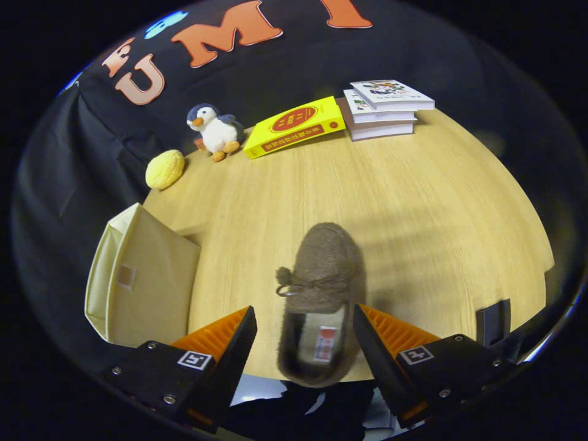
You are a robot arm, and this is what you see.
camera range to the spot at pixel (225, 220): 409 millimeters
the spot at pixel (361, 111) distance from lens: 355 millimeters
the spot at pixel (367, 273) depth (from camera): 238 millimeters
lens-to-spot at pixel (421, 258) distance: 220 millimeters
depth to the spot at pixel (330, 238): 221 millimeters
